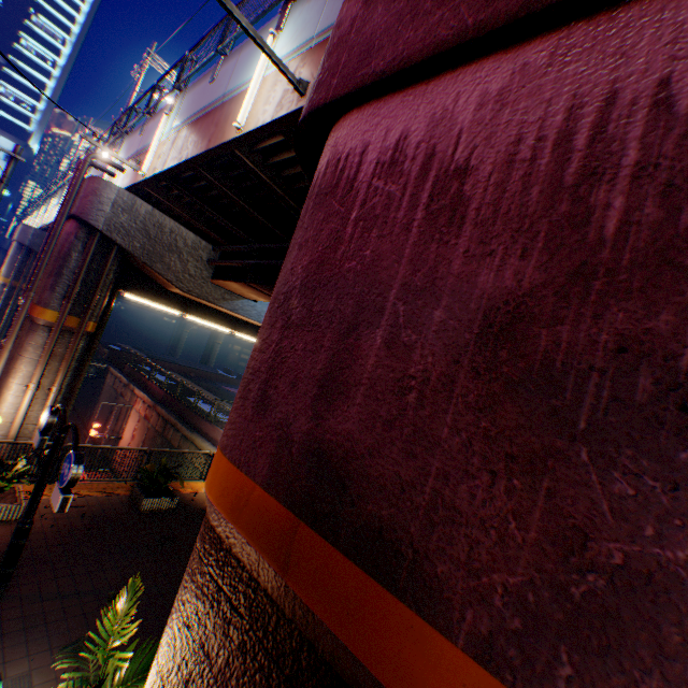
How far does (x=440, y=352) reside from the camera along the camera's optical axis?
5.42ft

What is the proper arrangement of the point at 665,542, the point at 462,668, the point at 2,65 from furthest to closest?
the point at 2,65 → the point at 462,668 → the point at 665,542

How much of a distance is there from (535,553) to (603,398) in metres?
0.59

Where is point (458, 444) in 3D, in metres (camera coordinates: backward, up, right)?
(-1.48, -0.43, 0.49)

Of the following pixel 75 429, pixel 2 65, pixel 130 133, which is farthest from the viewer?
pixel 2 65

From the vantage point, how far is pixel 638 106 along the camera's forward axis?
1406 mm

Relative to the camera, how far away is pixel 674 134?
1299 mm

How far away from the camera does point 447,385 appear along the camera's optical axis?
62.3 inches

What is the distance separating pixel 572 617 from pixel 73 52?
8281cm

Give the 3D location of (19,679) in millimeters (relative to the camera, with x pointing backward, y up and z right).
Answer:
(-5090, -4971, -4796)

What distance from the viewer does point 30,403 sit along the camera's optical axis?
32.8ft

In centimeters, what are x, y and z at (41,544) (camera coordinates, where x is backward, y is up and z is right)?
(-781, -455, -687)

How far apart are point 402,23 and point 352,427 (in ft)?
9.30

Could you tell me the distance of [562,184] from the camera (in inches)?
59.4

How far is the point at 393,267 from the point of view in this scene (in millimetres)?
1982

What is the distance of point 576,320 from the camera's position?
133cm

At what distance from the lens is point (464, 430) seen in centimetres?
148

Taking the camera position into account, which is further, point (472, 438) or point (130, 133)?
point (130, 133)

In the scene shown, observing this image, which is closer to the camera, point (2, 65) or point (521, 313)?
point (521, 313)

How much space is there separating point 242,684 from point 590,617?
187 centimetres

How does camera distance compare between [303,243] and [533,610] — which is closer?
[533,610]

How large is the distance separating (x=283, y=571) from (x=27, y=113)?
77323mm

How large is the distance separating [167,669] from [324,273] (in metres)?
2.89
